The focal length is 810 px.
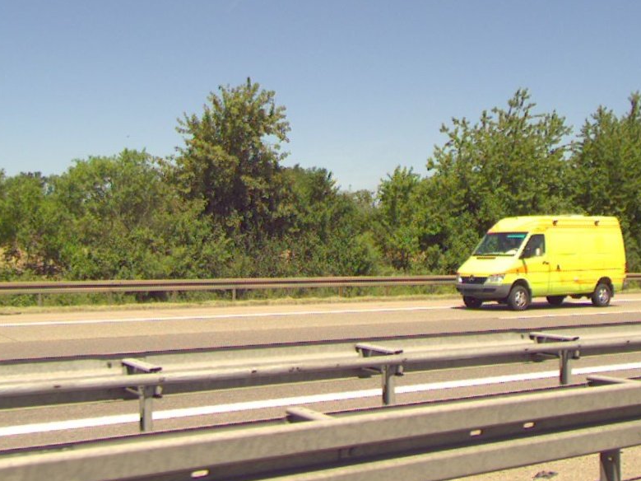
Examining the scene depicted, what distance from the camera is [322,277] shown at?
26.4 meters

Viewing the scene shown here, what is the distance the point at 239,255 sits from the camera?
27013mm

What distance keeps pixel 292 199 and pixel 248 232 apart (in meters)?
2.33

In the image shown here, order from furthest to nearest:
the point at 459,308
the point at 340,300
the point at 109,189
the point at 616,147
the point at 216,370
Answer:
1. the point at 616,147
2. the point at 109,189
3. the point at 340,300
4. the point at 459,308
5. the point at 216,370

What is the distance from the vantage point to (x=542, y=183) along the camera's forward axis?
36.0 m

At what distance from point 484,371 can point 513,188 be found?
2698 cm

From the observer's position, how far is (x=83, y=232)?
27553 mm

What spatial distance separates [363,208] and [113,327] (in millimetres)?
19997

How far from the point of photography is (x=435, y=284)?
105 feet

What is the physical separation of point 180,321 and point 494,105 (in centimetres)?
2562

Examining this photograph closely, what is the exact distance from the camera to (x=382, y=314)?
61.1 feet

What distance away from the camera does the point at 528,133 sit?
38.3 metres

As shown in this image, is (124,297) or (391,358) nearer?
(391,358)

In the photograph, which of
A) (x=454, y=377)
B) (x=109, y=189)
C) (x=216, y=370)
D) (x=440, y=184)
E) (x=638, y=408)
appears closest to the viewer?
(x=638, y=408)

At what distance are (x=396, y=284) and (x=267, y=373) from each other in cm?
2505

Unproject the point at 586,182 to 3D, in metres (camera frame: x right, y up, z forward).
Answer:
(12.82, 2.74, 40.39)

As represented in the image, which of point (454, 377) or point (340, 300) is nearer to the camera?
point (454, 377)

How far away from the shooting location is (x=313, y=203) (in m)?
30.4

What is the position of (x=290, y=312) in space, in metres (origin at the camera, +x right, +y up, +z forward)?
(-0.72, -1.62, 19.00)

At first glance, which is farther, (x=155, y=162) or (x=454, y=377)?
(x=155, y=162)

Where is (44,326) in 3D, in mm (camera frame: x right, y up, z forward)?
(-5286, -1576, 15156)

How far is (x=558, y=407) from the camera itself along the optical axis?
150 inches

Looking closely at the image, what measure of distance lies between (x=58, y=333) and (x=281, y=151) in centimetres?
1636
